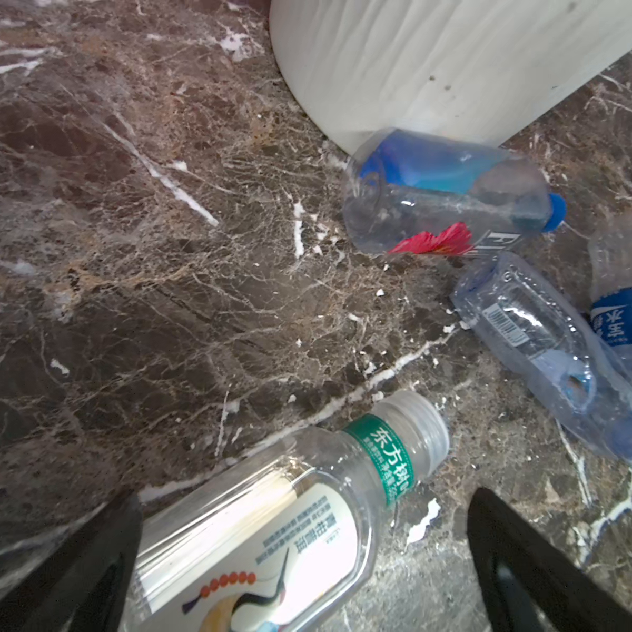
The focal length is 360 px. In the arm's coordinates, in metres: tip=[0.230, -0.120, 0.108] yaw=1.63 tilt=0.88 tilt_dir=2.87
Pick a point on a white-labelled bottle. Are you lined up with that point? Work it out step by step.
White-labelled bottle: at (257, 554)
Spot straight below the gripper: (253, 489)
Gap right in the picture ~ 0.000 m
Gap up in the picture ~ -0.018 m
Picture right, in the arm's axes = (cos(yaw), sin(yaw)) = (cos(1.63), sin(1.63)) = (-0.059, 0.998)
Picture up, in the arm's axes = (-sin(yaw), cos(yaw)) = (-0.998, -0.059)
Move = gap right * picture right + gap up * picture up = 0.000 * (-0.059, 0.998) + (-0.018) * (-0.998, -0.059) = (0.018, 0.001) m
New position = tip + move = (0.230, -0.120) + (0.018, 0.001) = (0.248, -0.119) m
Length of the move = sqrt(0.018**2 + 0.001**2) = 0.018 m
Lined up (within 0.02 m)? 0.018 < 0.02, so yes
